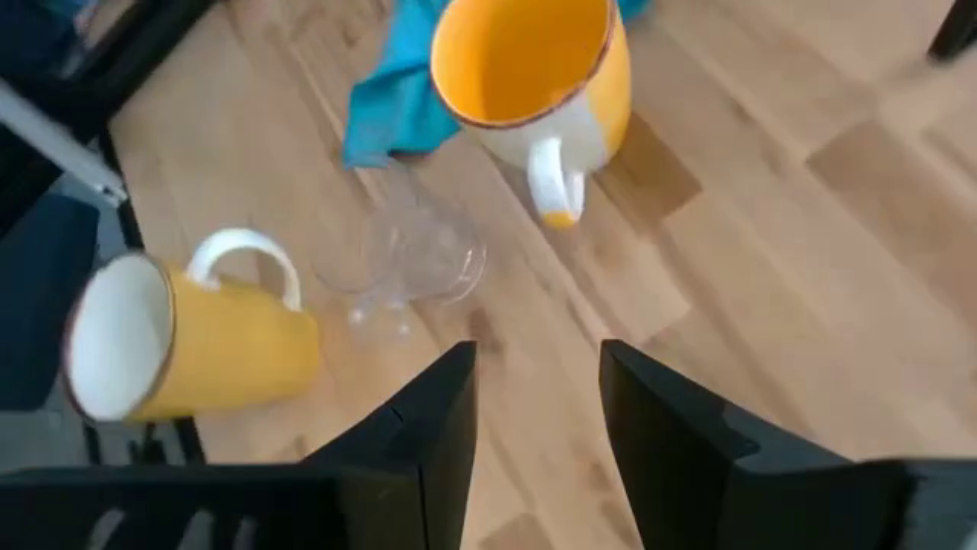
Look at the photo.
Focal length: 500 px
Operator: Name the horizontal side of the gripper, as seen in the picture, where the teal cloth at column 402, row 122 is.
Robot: left
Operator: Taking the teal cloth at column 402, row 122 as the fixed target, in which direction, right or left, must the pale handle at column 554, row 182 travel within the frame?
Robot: left
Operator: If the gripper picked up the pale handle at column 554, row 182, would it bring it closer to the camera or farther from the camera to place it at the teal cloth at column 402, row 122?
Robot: farther
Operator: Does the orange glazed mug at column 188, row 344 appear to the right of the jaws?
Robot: no
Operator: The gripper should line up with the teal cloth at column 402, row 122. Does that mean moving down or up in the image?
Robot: up
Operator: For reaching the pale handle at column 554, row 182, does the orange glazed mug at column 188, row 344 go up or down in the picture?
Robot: up
